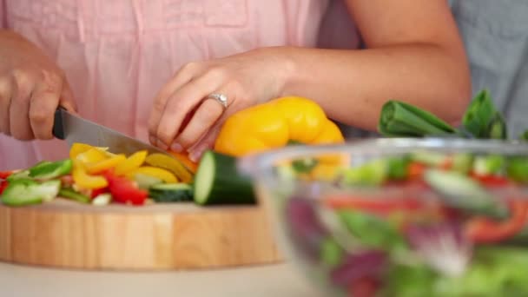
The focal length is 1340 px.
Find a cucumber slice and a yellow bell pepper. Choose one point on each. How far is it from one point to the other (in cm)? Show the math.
Cucumber slice: pixel (465, 194), depth: about 70.0 cm
Yellow bell pepper: pixel (276, 127), depth: about 113.3 cm
Offset in the image plane: about 10.3 cm
Depth offset = 113.3 - 70.0 = 43.3 cm
Distance = sqrt(offset in the image plane^2 + depth offset^2) = sqrt(10.3^2 + 43.3^2) = 44.5 cm
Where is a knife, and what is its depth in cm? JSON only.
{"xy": [97, 135], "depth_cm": 122.6}
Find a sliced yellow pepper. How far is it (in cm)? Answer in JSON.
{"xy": [155, 174], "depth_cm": 107.1}
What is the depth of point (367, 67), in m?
1.387
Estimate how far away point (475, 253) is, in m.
0.710
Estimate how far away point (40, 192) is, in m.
1.012
